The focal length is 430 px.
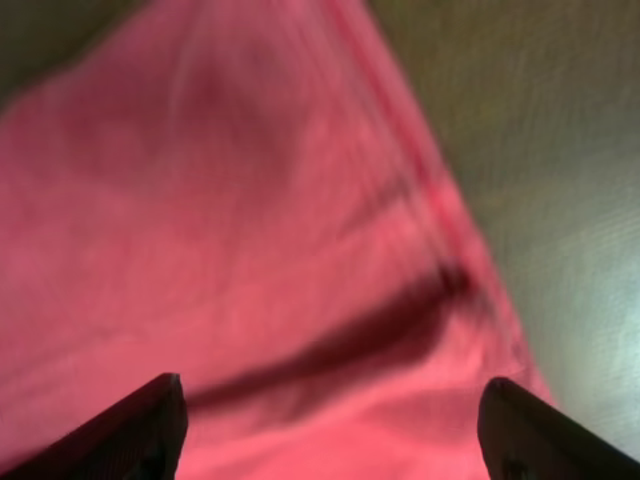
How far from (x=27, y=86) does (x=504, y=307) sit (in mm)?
256

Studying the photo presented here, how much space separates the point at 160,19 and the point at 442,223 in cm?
15.6

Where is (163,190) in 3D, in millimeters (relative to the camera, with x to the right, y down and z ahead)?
(-78, -25, 217)

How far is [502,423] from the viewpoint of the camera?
0.272 ft

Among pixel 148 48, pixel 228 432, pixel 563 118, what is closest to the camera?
pixel 563 118

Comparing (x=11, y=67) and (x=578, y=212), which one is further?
(x=11, y=67)

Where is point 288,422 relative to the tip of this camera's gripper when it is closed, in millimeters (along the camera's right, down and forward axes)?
(-19, 64, 139)

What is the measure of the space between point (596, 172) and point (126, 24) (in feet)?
0.707

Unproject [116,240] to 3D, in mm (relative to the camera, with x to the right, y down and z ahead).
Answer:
(-107, 0, 230)

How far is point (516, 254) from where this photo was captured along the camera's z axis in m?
0.185

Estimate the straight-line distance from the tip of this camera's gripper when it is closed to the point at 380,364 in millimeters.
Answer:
124

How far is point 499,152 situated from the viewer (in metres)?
0.177

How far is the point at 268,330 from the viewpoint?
0.222 meters

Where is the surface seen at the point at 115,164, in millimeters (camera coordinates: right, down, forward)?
(-103, -38, 219)

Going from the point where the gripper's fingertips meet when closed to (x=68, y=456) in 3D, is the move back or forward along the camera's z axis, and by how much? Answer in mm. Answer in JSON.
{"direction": "back", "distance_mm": 35}

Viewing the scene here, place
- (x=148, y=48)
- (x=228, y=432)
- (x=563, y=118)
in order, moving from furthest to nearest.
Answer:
(x=228, y=432)
(x=148, y=48)
(x=563, y=118)

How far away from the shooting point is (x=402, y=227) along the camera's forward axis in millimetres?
194

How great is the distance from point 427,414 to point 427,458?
0.085ft

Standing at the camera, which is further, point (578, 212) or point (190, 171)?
point (190, 171)

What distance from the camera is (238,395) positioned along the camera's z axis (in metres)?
0.237

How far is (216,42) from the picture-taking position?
0.192m

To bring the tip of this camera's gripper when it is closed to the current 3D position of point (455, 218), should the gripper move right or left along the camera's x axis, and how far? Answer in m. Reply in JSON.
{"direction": "right", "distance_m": 0.057}

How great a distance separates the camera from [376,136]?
0.187 m

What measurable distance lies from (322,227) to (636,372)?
15.4 cm

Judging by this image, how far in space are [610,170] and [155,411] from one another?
181 mm

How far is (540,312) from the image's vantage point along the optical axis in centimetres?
18.9

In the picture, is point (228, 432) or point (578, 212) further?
point (228, 432)
